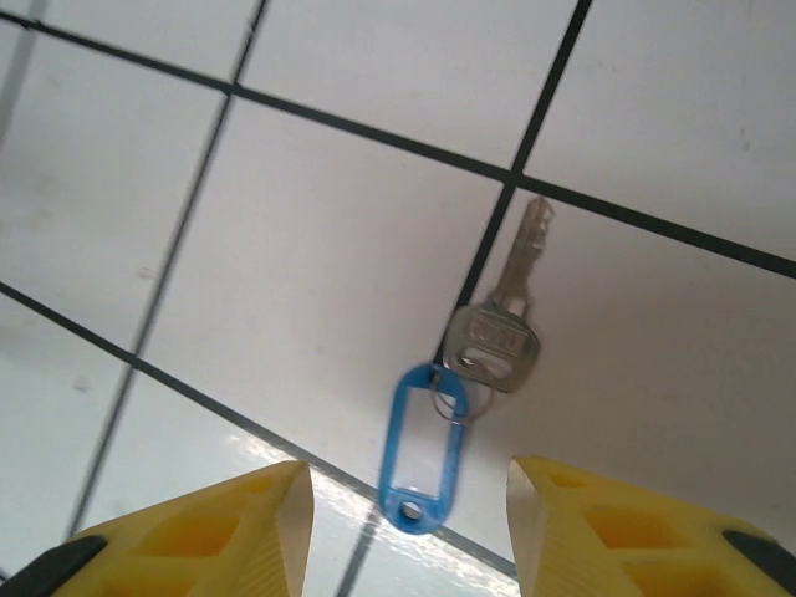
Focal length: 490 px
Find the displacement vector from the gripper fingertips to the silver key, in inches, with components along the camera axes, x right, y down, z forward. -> [0.9, -0.9, 1.7]
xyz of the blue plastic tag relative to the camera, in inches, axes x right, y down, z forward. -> [0.2, 2.4, 5.5]
